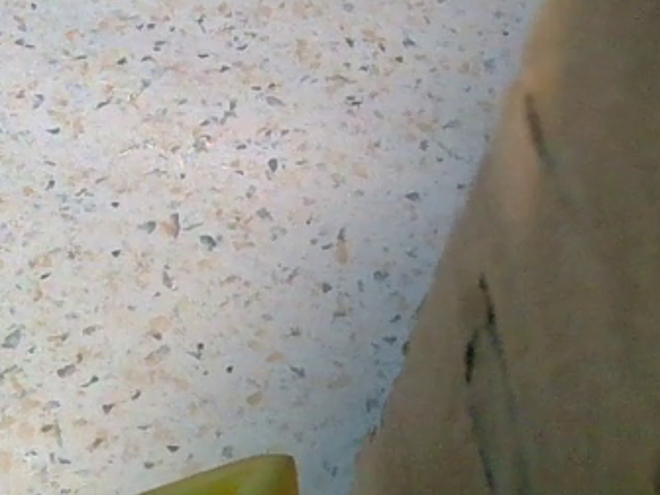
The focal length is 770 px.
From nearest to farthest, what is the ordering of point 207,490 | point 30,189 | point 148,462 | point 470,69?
1. point 207,490
2. point 148,462
3. point 30,189
4. point 470,69

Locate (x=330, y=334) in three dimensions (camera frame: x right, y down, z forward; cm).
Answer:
(0.1, 2.0, 17.6)

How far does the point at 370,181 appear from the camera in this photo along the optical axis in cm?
19.4

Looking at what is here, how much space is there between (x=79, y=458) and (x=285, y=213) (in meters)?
0.070

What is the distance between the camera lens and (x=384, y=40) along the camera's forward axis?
0.703ft

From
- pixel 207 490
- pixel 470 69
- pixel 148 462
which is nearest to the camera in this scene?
pixel 207 490

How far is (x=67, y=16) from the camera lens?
211mm

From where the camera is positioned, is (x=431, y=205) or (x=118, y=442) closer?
(x=118, y=442)

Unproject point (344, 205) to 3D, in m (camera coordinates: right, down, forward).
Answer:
(0.004, -0.011, 0.191)

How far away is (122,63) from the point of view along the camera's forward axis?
0.675 feet

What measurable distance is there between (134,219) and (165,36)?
0.183 ft

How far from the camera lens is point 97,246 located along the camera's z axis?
18.3 centimetres

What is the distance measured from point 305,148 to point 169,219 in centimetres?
3.8

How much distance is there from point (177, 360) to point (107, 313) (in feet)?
0.064

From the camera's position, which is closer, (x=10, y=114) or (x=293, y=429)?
(x=293, y=429)

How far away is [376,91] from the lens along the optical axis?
20.7 centimetres

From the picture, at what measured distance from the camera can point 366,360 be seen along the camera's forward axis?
6.86 inches

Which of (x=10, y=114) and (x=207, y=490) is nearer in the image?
(x=207, y=490)

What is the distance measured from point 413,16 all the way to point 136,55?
0.078 m

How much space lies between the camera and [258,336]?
0.176 meters

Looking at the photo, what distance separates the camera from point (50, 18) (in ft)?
0.691

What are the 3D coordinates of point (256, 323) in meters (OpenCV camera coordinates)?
(-0.016, 0.017, 0.177)

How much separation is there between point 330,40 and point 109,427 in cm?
11.6
